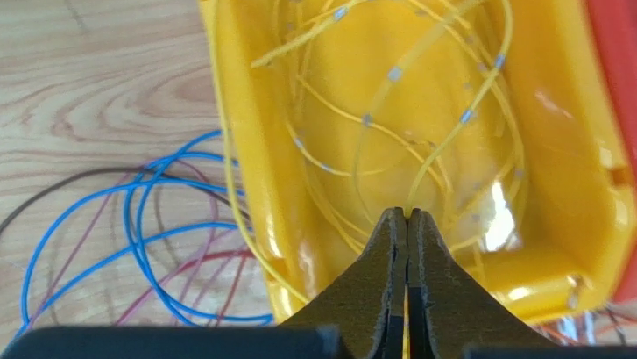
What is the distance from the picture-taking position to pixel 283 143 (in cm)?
21.6

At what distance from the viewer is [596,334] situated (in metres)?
0.250

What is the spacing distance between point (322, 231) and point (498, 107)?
9.6 centimetres

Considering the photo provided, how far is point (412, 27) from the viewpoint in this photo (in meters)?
0.250

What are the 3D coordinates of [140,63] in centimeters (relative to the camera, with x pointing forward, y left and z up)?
(26.4, 7.7, 5.1)

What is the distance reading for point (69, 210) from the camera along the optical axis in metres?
0.269

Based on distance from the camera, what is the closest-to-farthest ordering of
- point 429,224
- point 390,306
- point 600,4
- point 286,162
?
point 390,306 → point 429,224 → point 600,4 → point 286,162

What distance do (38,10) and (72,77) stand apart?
32mm

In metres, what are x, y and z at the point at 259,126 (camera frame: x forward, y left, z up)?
(0.184, 0.018, 0.017)

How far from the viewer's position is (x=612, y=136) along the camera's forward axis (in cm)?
17.2

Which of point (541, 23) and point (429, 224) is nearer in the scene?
point (429, 224)

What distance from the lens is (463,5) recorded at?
0.810ft

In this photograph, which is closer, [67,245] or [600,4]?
[600,4]

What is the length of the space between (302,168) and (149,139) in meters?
0.070

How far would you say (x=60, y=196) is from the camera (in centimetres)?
26.9

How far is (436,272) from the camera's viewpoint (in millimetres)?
99

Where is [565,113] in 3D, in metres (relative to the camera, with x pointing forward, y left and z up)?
(0.189, -0.087, 0.023)

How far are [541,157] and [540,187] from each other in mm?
18

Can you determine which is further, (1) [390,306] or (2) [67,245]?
(2) [67,245]

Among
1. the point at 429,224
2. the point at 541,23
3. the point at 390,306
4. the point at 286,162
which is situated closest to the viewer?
the point at 390,306

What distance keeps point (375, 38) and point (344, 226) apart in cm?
8.5

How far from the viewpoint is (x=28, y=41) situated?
267 millimetres

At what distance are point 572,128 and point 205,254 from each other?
0.543 ft
